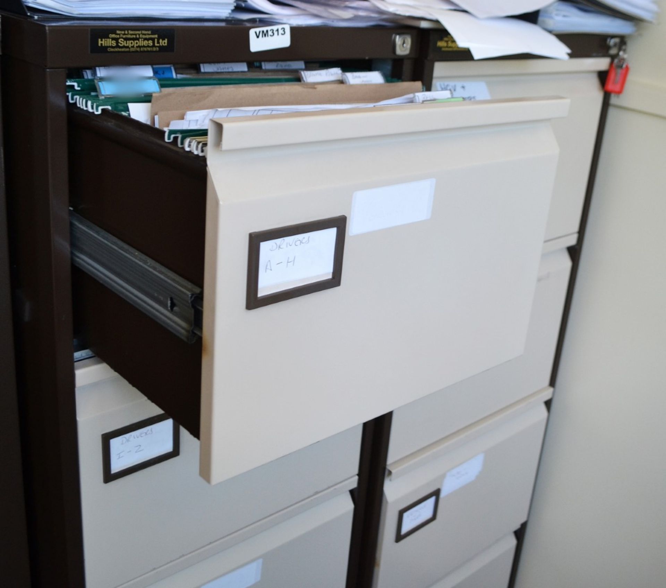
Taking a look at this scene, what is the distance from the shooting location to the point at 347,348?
0.60 metres

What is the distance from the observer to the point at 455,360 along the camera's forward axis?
2.36 ft

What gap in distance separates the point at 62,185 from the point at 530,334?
83 centimetres

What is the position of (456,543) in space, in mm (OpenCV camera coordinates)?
(219, 443, 1318)

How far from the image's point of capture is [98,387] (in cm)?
76

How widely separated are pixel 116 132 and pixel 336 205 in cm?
19

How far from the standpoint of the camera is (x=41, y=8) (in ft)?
1.97

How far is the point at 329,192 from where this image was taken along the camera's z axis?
526 mm

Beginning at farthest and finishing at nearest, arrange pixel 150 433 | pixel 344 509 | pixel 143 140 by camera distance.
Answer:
pixel 344 509 → pixel 150 433 → pixel 143 140

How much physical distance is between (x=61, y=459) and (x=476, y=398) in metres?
0.68

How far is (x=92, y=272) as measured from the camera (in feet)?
2.19

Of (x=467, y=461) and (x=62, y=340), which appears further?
(x=467, y=461)

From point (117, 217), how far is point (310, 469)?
1.58 ft

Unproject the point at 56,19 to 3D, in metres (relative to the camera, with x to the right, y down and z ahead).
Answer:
(-0.22, -0.22, 0.60)

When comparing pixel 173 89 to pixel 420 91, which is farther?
pixel 420 91

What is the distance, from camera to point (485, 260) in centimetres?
68

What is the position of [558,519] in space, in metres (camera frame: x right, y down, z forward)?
(0.44, 0.44, 1.44)

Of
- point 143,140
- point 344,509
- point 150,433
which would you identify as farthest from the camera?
point 344,509

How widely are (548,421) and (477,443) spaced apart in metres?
0.23

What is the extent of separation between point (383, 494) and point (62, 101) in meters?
0.75

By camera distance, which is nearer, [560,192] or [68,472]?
[68,472]

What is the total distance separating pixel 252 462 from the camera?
581mm

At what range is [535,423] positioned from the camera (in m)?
1.35
